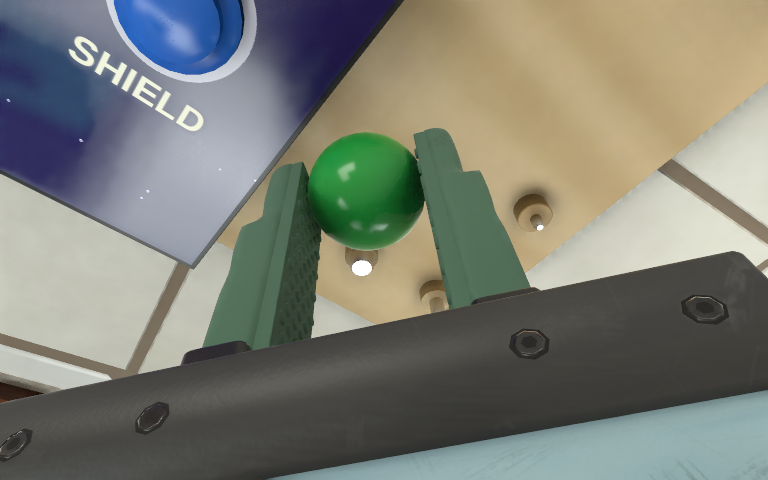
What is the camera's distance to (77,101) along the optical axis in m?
0.155

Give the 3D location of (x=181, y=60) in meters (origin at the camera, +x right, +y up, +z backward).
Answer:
(-0.058, 0.052, -0.139)

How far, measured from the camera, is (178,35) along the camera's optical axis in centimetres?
13.4

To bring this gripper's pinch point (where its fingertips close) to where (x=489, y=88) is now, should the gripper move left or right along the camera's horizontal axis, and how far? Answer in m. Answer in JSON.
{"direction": "right", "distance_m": 0.053}

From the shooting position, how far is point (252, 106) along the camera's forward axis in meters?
0.158

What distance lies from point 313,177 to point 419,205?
31 mm

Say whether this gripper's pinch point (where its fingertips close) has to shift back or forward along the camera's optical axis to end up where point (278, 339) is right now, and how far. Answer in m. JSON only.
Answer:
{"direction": "back", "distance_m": 0.057}

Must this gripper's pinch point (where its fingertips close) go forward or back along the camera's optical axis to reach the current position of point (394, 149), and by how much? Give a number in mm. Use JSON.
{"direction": "back", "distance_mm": 19}

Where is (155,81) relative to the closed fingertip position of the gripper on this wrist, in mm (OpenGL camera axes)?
(-66, 29, -1)

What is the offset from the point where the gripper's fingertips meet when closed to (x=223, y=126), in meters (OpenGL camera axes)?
(-0.048, 0.018, -0.011)

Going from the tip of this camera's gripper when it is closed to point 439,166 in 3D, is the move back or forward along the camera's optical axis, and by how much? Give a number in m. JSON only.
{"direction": "back", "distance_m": 0.028}

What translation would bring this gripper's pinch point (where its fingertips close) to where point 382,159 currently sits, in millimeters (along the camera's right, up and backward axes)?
(5, 1, 23)

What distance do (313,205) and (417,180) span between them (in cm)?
3.0

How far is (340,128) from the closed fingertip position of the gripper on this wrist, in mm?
81

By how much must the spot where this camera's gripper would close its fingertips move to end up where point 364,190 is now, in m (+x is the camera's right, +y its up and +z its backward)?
(0.001, -0.008, 0.025)

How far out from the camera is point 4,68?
14.8cm

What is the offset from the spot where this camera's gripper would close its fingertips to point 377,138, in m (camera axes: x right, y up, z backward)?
(0.004, 0.008, 0.017)

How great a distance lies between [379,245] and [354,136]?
31 mm

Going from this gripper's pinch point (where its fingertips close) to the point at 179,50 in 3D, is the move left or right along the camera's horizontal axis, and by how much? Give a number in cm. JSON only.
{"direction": "left", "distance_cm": 5.2}

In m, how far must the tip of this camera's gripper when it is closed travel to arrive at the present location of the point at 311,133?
0.084
